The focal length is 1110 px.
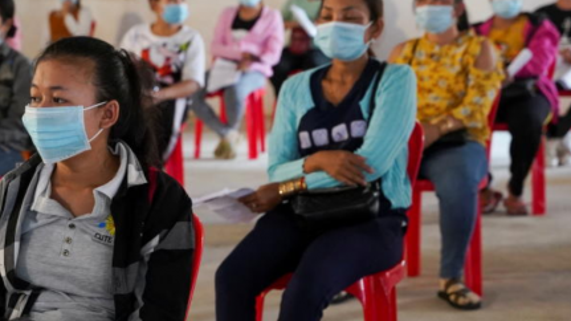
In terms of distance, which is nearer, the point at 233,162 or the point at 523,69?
the point at 523,69

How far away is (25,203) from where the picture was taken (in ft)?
6.40

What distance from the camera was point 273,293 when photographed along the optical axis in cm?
406

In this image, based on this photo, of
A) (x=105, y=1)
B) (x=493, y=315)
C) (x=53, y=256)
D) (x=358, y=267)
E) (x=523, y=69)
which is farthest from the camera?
(x=105, y=1)

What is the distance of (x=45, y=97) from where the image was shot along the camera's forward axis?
1999mm

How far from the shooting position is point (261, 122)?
24.2ft

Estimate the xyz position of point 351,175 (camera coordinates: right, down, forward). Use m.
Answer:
(0.17, 0.04, 2.83)

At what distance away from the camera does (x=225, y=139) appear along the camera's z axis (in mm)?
7187

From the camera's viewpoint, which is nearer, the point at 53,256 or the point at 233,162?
the point at 53,256

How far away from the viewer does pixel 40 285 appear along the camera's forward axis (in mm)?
1926

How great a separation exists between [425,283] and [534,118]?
125 cm

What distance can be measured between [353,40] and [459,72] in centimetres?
107

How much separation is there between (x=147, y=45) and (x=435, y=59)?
2040mm

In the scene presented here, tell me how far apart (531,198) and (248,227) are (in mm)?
1518

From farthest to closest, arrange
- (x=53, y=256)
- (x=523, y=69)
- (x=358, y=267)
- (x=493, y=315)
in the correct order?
(x=523, y=69) → (x=493, y=315) → (x=358, y=267) → (x=53, y=256)

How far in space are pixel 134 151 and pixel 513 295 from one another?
88.2 inches

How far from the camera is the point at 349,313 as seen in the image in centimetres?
373

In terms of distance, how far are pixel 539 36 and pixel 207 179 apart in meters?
2.12

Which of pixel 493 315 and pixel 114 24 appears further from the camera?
pixel 114 24

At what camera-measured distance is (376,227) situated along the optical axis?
9.23ft

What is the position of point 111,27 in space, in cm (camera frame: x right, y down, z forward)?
(-151, -116, 959)

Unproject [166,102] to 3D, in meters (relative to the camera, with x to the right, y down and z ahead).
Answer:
(-0.58, -0.28, 5.39)

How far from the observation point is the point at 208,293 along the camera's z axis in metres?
4.01
